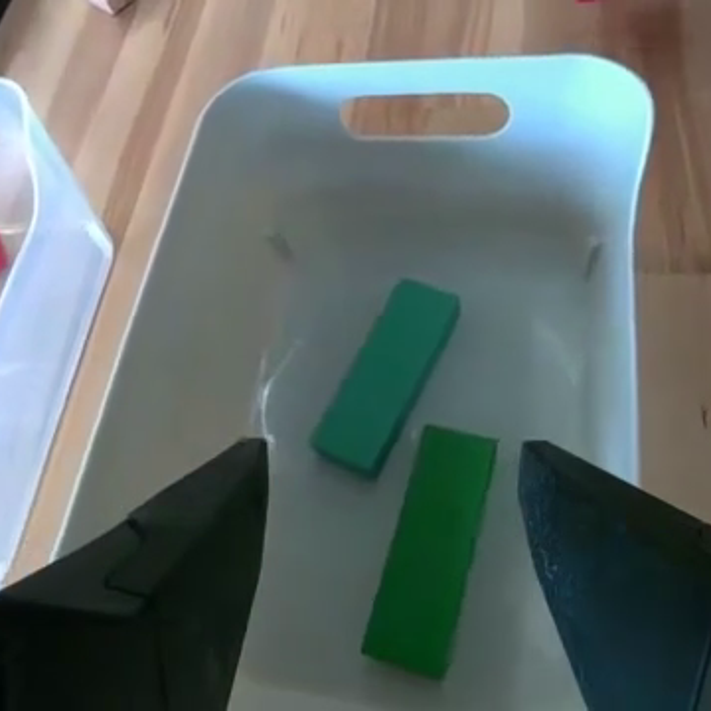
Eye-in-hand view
> With the gripper opened to 4 cm, will the green block located at x=409, y=634 fit between the fingers?
yes
> What would the green block located at x=409, y=634 measure tip to tip in centimeters? Tell me briefly.
I'd say 7.5 cm.
> Estimate how far from the lens the green block located at x=409, y=634 is. In centimeters, please. Tell me briefly.
Depth: 19.4 cm.
